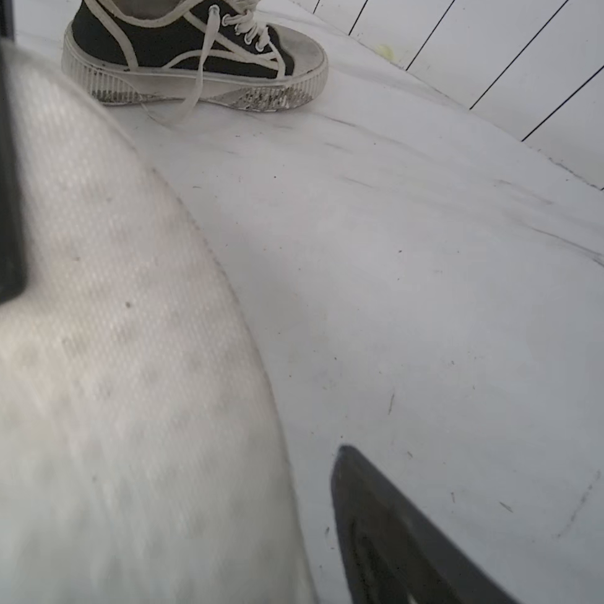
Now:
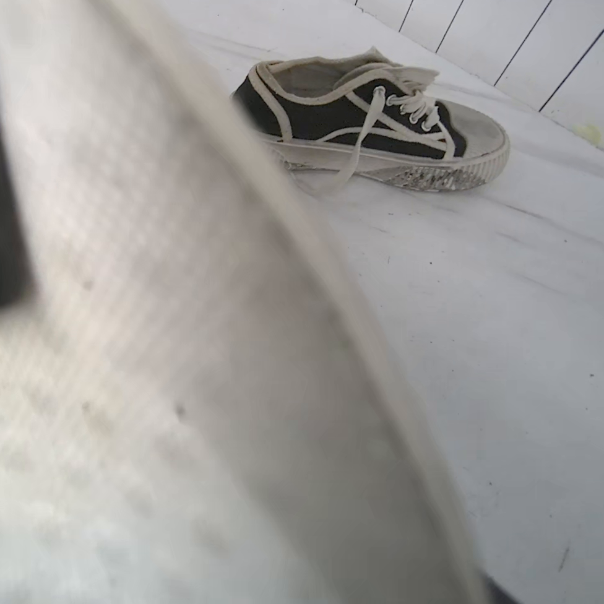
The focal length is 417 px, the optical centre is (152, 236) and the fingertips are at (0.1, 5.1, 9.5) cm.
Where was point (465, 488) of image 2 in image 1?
[315, 368]
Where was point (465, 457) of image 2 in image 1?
[315, 341]
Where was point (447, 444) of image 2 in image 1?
[300, 333]
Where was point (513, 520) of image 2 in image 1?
[354, 384]
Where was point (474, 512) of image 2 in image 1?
[325, 386]
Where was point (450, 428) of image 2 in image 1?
[302, 319]
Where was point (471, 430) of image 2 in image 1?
[318, 317]
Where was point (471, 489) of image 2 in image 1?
[321, 367]
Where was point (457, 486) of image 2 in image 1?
[307, 368]
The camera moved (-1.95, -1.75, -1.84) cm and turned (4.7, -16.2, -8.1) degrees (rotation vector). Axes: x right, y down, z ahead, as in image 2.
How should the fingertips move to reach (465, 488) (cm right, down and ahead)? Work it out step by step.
In image 1: (315, 368)
Lens distortion: small, but non-square pixels can throw off triangulation
Estimated depth ≈ 24.5 cm
Right of the camera ≈ 18.5 cm
Down from the camera ≈ 13.9 cm
Offset = (right, down, depth) − fingertips = (18.5, 13.9, 24.5) − (0.1, 5.1, 9.5) = (18.4, 8.8, 15.0) cm
Between the fingers? no
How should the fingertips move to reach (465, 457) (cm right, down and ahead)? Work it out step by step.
In image 1: (315, 341)
Lens distortion: small, but non-square pixels can throw off triangulation
Estimated depth ≈ 25.4 cm
Right of the camera ≈ 19.1 cm
Down from the camera ≈ 12.6 cm
Offset = (right, down, depth) − fingertips = (19.1, 12.6, 25.4) − (0.1, 5.1, 9.5) = (19.0, 7.5, 15.9) cm
Between the fingers? no
